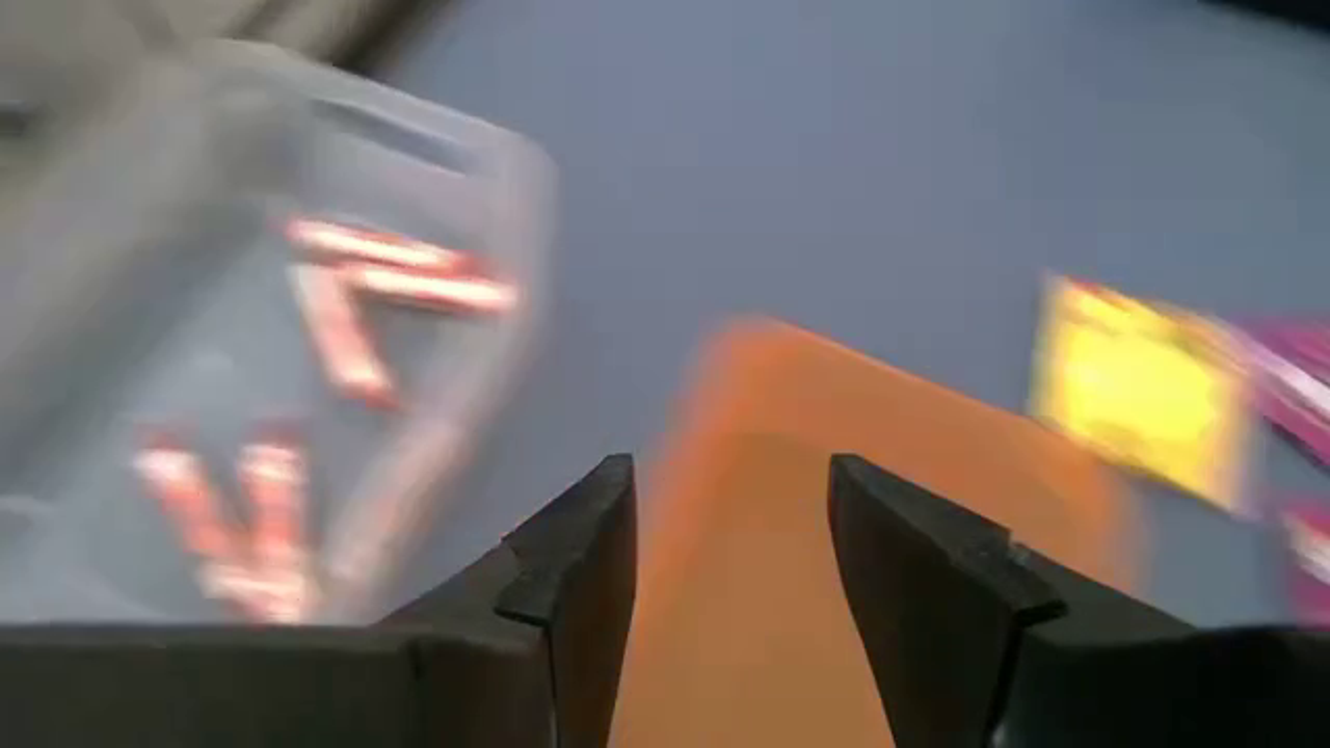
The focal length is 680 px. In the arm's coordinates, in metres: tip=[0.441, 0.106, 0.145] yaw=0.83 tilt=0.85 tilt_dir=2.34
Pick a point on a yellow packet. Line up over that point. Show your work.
Yellow packet: at (1137, 377)
Going straight down, the gripper lands at: (676, 631)
Error right in the image ≈ 0.187 m
Error up in the image ≈ 0.095 m
Image right, in the arm's axes = (cos(yaw), sin(yaw)) = (cos(0.83), sin(0.83)) = (0.675, 0.738)
Image up, in the arm's axes = (-sin(yaw), cos(yaw)) = (-0.738, 0.675)
Move = error right · image right + error up · image up = 0.187 · (0.675, 0.738) + 0.095 · (-0.738, 0.675) = (0.056, 0.202) m
New position = tip + move = (0.441, 0.106) + (0.056, 0.202) = (0.497, 0.308) m
Length of the move = √(0.056² + 0.202²) = 0.210 m
Lined up already (within 0.02 m)? 0.210 ≥ 0.02, so no
